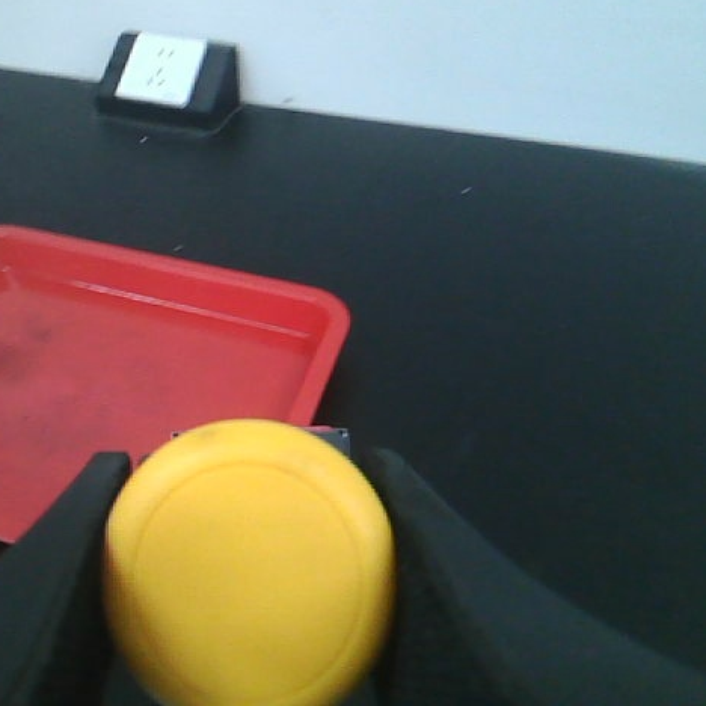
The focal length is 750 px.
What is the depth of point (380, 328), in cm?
56.8
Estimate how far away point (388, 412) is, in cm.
50.1
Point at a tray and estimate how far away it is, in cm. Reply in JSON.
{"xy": [104, 347], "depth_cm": 55.4}
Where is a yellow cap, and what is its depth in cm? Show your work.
Position in the image: (249, 570)
Edges: (106, 562), (392, 562)
Span in the image = 392 - 106 = 286 px
Real span ≈ 3.4 cm
Depth = focal length · real span / span in the image = 750 · 3.4 / 286 = 8.9 cm
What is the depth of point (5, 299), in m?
0.604
